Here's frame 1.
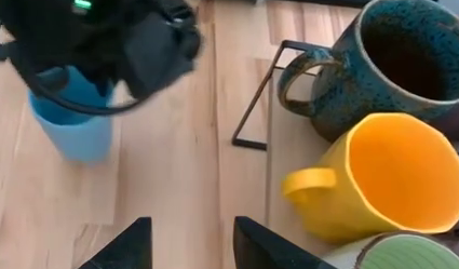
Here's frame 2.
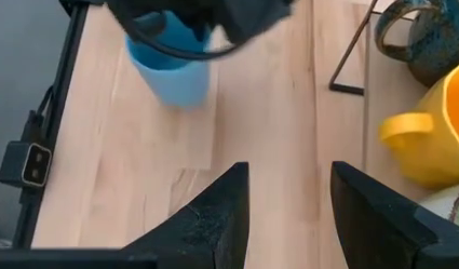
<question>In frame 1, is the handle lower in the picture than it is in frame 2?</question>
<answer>yes</answer>
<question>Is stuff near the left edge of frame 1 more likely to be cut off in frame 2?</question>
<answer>no</answer>
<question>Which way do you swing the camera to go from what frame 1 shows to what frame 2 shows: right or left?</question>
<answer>left</answer>
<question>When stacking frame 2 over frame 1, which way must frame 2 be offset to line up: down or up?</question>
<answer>down</answer>
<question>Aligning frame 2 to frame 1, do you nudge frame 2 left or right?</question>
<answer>left</answer>
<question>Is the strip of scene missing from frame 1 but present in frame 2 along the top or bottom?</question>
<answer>bottom</answer>
